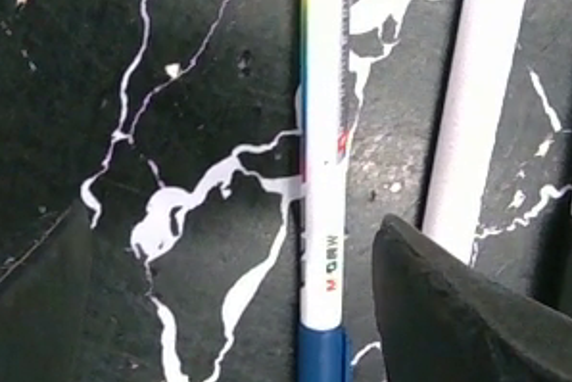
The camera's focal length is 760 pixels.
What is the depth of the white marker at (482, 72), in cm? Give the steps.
Actual size ≈ 1.2 cm
Endpoints: (452, 66), (507, 77)
Apparent size = sqrt((507 - 452)^2 + (77 - 66)^2) = 56 px
Depth = focal length * actual size / apparent size = 760 * 1.2 / 56 = 16.3 cm
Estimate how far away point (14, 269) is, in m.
0.105
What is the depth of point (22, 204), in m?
0.178
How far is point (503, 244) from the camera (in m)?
0.191
